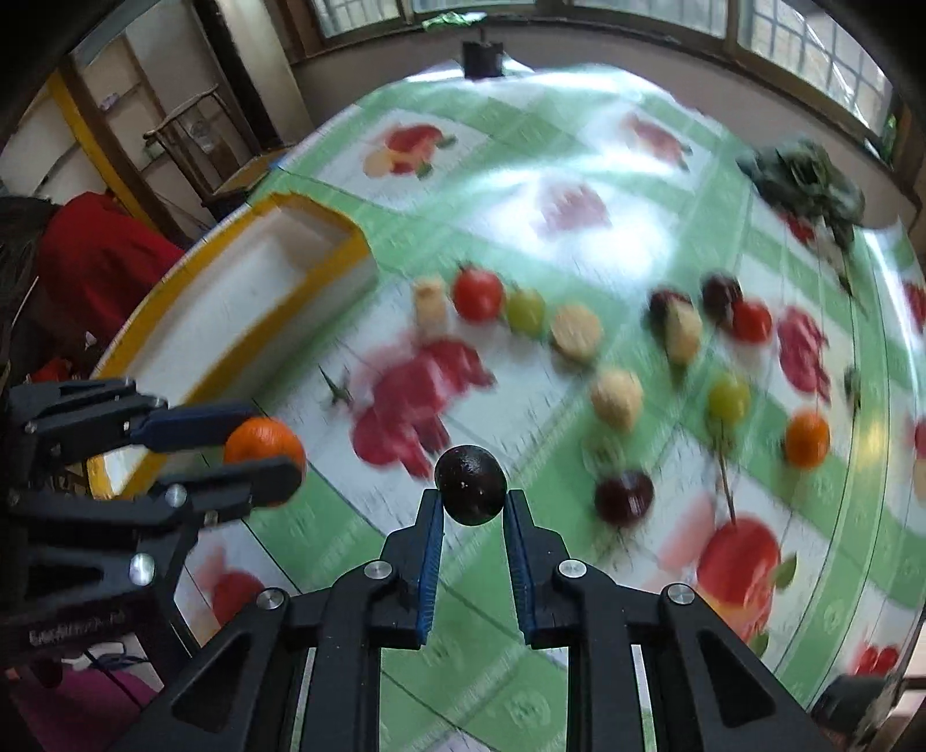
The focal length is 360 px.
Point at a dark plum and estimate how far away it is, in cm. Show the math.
Pixel: (470, 485)
Edge pixels: (452, 447), (489, 521)
Size in pixels = √((489 - 452)² + (521 - 447)²) = 83 px
Actual size ≈ 2.9 cm
Distance = focal length × actual size / size in pixels = 360 × 2.9 / 83 = 12.6 cm
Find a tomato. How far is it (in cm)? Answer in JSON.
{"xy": [478, 295], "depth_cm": 19.3}
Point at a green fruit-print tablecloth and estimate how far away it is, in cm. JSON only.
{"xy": [579, 145], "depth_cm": 28.2}
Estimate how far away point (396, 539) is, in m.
0.090
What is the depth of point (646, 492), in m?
0.140
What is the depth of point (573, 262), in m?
0.222
